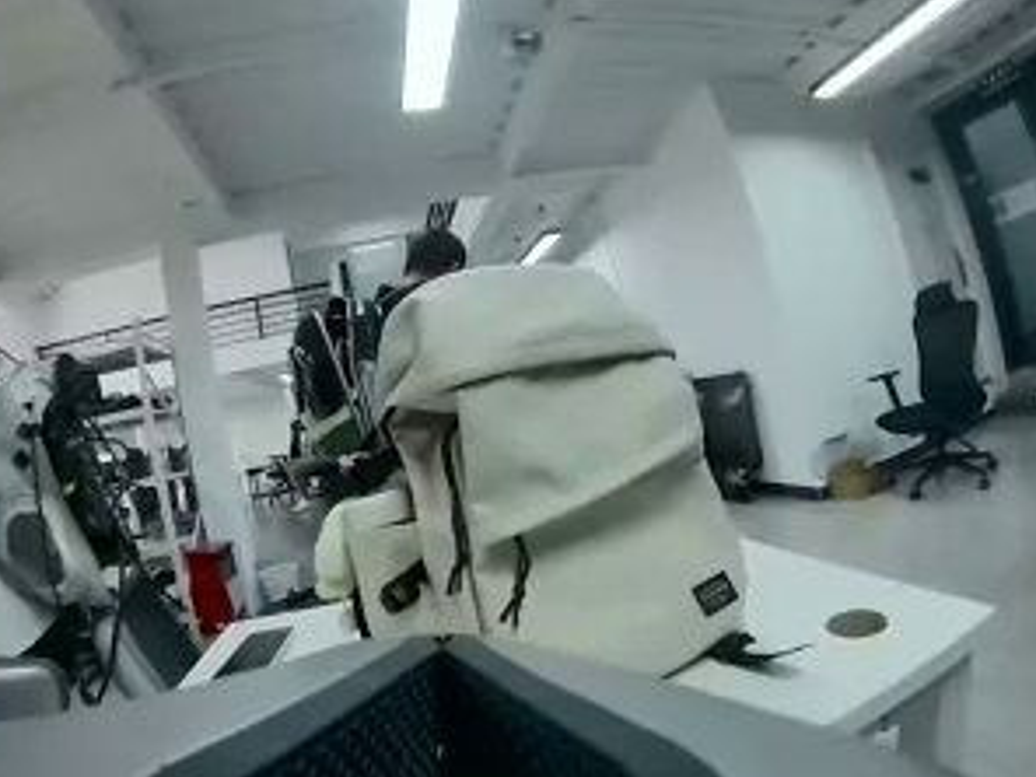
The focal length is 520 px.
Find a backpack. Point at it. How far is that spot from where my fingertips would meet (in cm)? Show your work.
Where the fingertips would meet: at (419, 628), depth ≈ 10.7 cm
Backpack: at (575, 530), depth ≈ 43.8 cm
Ahead = object depth - fingertip depth = 43.8 - 10.7 = 33.1 cm
Right of the fingertips ≈ 11.4 cm
Down from the fingertips ≈ 7.6 cm
Straight-line distance = √(ahead² + right² + down²) = √(33.1² + 11.4² + 7.6²) = 35.8 cm
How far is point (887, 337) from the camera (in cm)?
295.3
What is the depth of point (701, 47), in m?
2.763
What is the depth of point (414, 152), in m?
3.532
